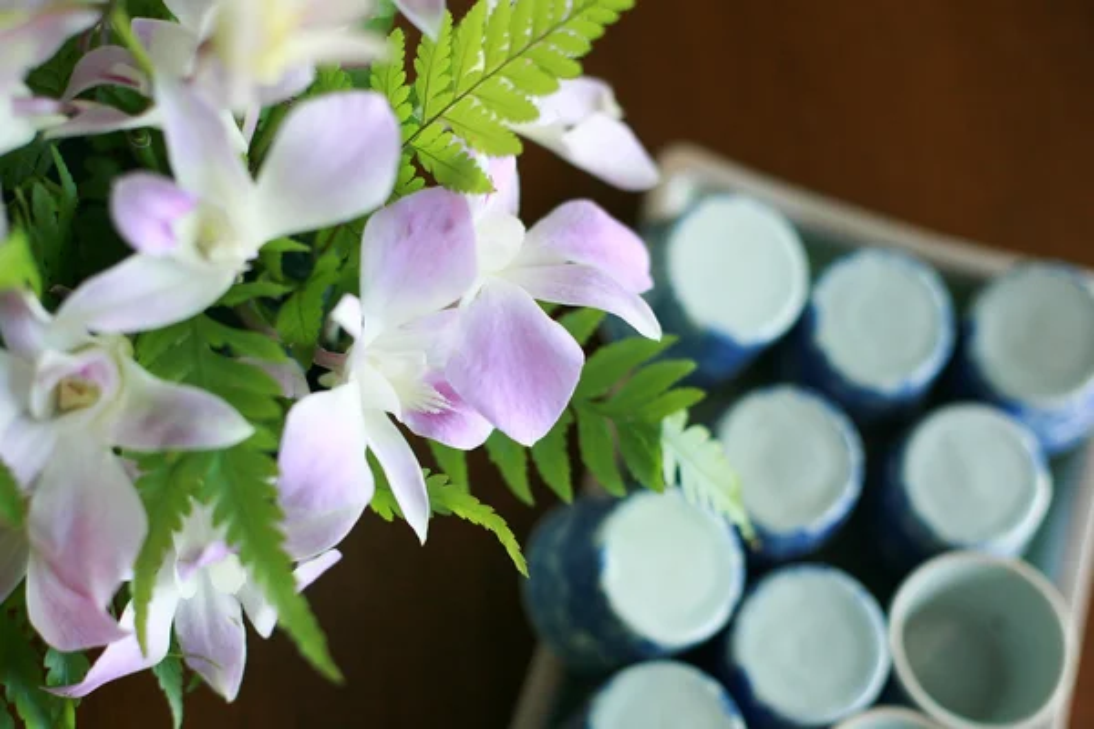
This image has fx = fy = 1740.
Operator: Work out how far the flower petal at pixel <81, 544> is from the camera's viewpoint. [m]
Robot: 0.327
Operator: Between the green fern leaf at pixel <265, 544> and the blue and white ceramic cup at pixel <631, 578>, which is at greater depth?
Robot: blue and white ceramic cup
Operator: Depth reading at the spot at <856, 13> (m)?
Robot: 0.879
